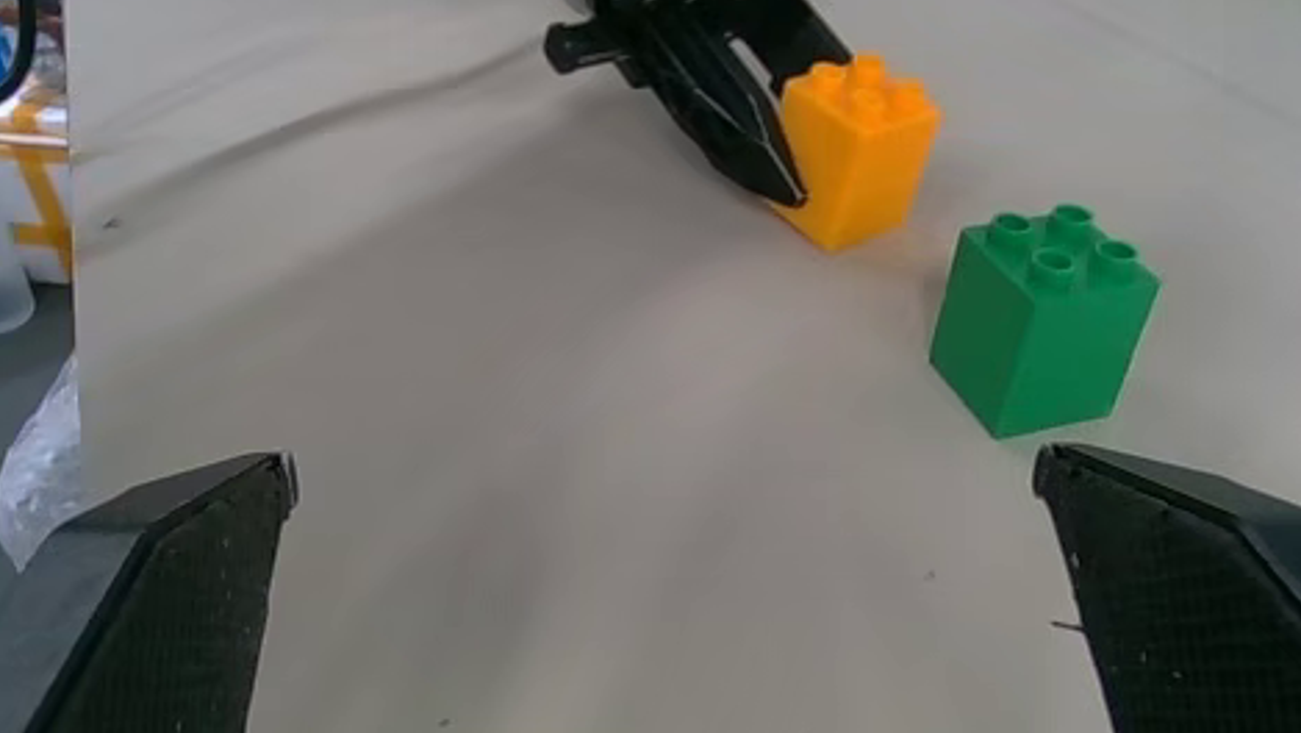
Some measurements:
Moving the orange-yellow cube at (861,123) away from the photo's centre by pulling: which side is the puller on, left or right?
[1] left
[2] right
[2] right
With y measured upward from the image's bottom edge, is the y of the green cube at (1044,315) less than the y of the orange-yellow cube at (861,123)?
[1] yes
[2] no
[1] yes
